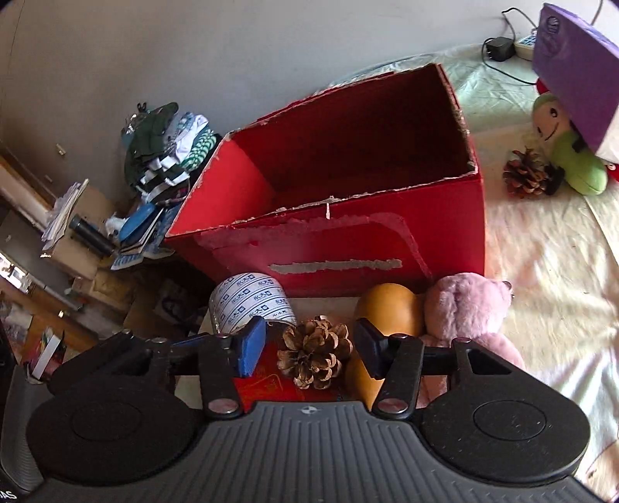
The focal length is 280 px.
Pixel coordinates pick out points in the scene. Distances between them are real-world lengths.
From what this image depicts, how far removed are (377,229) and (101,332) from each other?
110.96 inches

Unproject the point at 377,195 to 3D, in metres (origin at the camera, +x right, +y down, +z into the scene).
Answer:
(0.040, -0.034, 0.161)

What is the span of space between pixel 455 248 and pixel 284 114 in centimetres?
25.8

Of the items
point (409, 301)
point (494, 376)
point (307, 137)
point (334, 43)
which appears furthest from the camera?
point (334, 43)

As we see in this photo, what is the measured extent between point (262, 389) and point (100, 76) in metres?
1.19

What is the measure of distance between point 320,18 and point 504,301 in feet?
2.24

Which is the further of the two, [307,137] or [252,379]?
[307,137]

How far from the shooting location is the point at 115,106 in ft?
2.74

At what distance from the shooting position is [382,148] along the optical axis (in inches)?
13.33

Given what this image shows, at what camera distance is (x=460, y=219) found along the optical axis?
15.9 cm

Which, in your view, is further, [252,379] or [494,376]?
[252,379]

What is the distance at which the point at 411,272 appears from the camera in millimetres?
219

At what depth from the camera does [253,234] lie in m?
0.22

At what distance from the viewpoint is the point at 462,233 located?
0.17m

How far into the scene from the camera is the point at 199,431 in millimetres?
47

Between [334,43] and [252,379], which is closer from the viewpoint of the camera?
[252,379]

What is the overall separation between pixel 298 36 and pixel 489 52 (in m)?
0.45

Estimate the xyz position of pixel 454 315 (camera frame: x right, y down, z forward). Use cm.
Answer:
(9.7, 4.1, 17.1)

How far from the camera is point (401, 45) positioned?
514 mm

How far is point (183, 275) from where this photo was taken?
3.529 ft

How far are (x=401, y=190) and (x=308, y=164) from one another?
26.1 cm

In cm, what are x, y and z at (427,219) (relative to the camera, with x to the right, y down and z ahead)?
(7.3, -2.1, 16.7)

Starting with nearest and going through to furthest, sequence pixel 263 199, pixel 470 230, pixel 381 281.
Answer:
1. pixel 470 230
2. pixel 381 281
3. pixel 263 199
